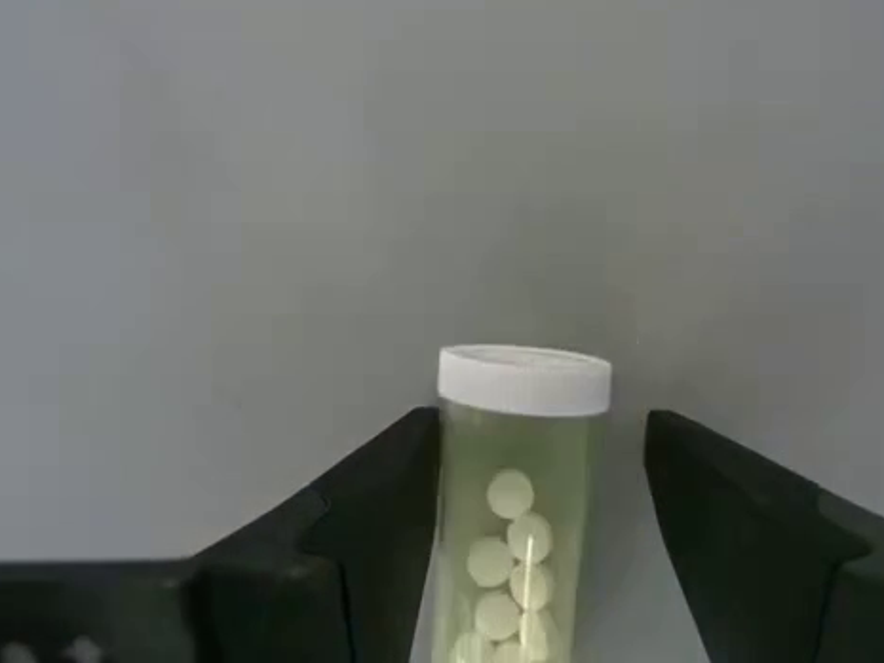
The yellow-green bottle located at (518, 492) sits 13 millimeters from the gripper's fingertips.
